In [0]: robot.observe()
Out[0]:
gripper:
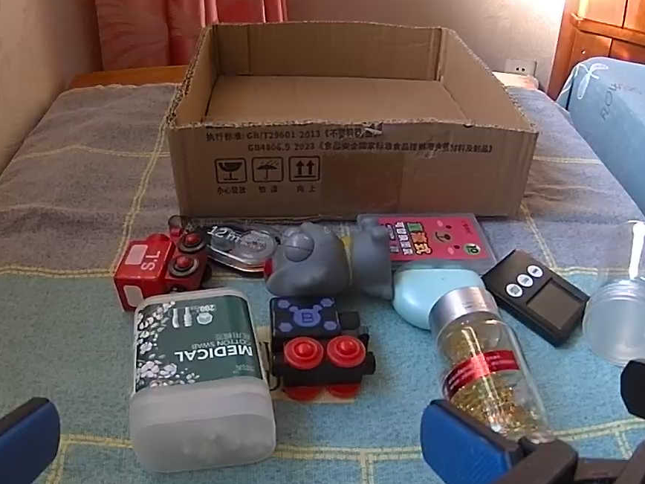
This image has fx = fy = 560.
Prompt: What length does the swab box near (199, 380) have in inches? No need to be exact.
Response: Approx. 4 inches

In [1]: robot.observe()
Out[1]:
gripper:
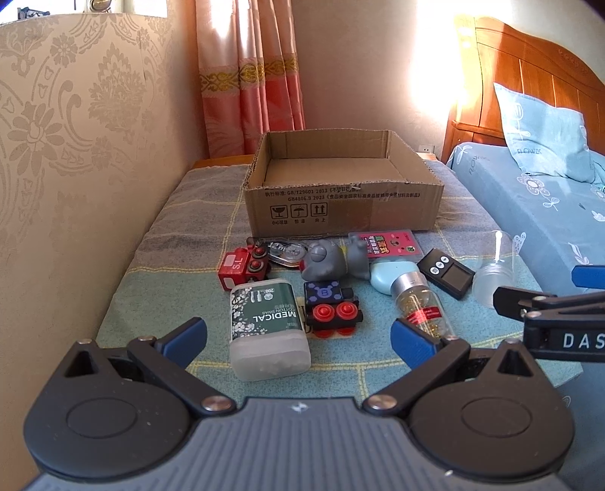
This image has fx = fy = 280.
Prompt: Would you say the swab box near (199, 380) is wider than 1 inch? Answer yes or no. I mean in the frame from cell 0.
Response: Yes

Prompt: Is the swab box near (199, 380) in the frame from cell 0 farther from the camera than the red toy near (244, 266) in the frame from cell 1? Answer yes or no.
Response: No

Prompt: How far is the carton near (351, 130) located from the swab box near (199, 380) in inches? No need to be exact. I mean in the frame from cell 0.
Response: Approx. 7 inches

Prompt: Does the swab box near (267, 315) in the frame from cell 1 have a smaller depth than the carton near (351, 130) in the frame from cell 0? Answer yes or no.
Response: Yes

